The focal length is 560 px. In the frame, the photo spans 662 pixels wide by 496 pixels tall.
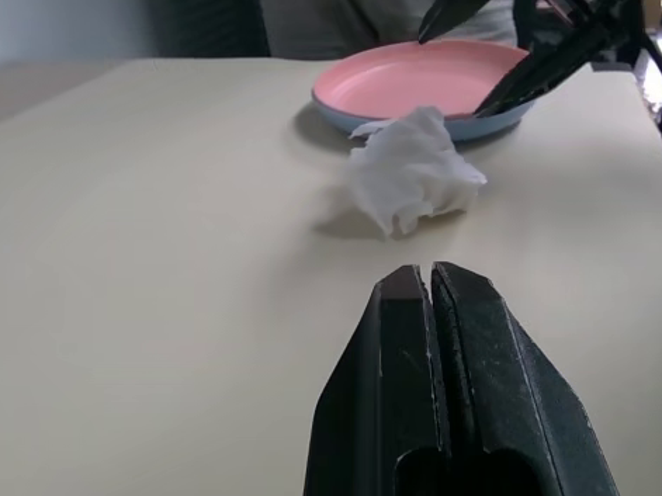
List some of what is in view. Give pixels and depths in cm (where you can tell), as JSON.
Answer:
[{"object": "pink plate", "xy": [416, 72]}, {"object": "light blue plate", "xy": [342, 118], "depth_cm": 40.7}]

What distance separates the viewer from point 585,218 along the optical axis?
0.31 m

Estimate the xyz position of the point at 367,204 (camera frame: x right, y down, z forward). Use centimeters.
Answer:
(2.0, -2.4, 30.1)

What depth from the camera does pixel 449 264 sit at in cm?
8.8

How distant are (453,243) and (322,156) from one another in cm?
14.4

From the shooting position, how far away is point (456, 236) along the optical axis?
0.31 metres

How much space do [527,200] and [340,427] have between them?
29.4 cm

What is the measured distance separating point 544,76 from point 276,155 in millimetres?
201

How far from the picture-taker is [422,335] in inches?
2.83

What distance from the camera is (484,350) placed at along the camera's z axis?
2.70 inches

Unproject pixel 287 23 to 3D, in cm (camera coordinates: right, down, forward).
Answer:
(-6.6, -34.3, 84.1)

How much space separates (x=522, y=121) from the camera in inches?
16.77

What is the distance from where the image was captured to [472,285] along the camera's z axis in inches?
3.20

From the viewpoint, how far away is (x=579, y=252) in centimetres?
28.2

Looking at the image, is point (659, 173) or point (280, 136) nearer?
point (659, 173)

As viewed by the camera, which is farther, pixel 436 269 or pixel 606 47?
pixel 606 47

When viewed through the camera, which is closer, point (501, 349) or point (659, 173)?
point (501, 349)

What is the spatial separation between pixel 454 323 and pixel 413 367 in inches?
0.41
